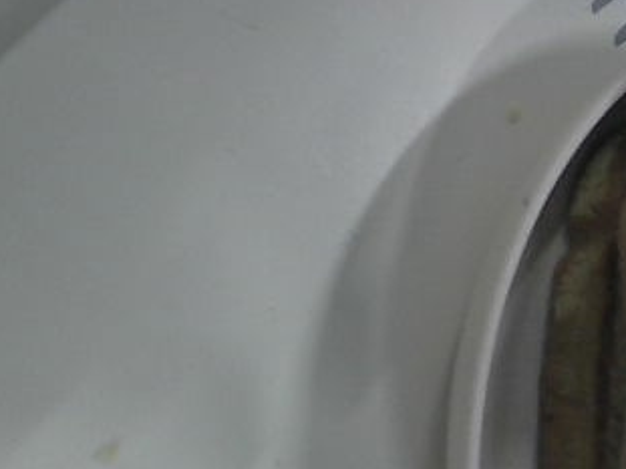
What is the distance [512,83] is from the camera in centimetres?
20.7

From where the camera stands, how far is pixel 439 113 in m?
0.199

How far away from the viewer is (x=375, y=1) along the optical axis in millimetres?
193

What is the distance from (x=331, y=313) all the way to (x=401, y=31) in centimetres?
6.1

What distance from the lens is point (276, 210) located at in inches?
7.14

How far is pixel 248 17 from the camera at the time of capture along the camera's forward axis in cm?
18.0

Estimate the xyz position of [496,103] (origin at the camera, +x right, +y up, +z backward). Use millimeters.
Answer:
(41, 29, -205)

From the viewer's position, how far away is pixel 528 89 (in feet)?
0.684

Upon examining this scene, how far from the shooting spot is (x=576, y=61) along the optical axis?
216 mm

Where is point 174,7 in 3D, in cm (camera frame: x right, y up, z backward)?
(-2.6, 4.2, -17.4)

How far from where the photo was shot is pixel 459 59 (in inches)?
7.98

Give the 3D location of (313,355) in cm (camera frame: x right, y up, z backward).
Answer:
(0.0, -2.3, -18.4)

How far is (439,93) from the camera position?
0.200 metres
